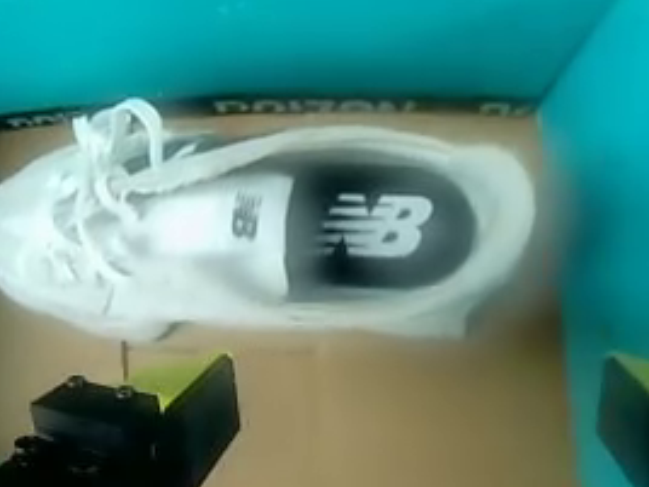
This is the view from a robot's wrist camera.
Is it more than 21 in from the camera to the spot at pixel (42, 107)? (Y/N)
N
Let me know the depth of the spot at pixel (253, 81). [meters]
Approximately 0.254 m.
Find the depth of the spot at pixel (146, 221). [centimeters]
Roughly 20.3 cm from the viewpoint.
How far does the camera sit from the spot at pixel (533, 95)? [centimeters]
Looks like 26.1 cm.
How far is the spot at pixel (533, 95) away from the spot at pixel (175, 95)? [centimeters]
The distance is about 20.2 cm.
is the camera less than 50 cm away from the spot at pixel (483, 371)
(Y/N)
Y
